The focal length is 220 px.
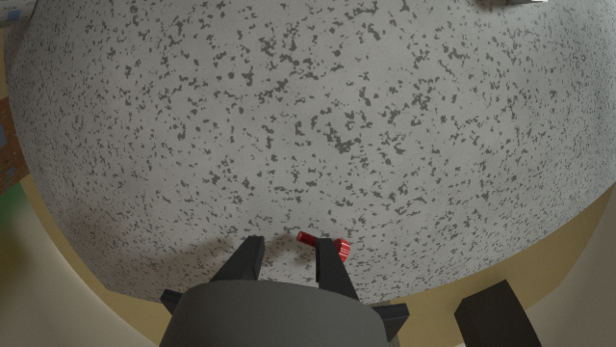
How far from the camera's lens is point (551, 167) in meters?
0.094

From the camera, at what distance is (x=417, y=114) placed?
0.088 m

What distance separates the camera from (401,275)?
0.138m

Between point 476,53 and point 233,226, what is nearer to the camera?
point 476,53

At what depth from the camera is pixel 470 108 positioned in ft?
0.277

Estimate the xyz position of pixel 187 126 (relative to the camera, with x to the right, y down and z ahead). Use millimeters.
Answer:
(-58, -23, 94)

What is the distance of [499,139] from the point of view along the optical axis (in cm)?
9.0

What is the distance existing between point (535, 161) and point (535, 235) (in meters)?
0.102

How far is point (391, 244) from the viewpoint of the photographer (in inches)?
4.86

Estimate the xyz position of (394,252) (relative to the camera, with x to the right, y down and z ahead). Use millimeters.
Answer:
(55, 50, 127)

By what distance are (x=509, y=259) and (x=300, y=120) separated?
2.307 meters

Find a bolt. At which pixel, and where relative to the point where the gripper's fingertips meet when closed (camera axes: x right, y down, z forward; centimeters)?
(338, 242), offset (2.6, 0.3, 1.1)

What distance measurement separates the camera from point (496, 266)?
4.256 feet

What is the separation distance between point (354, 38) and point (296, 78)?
0.096 ft

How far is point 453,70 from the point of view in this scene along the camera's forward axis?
0.077 meters

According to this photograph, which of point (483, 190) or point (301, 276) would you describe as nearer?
point (483, 190)

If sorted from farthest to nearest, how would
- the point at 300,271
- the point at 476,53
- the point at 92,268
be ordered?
the point at 92,268 → the point at 300,271 → the point at 476,53

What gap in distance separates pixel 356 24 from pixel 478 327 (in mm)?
2324
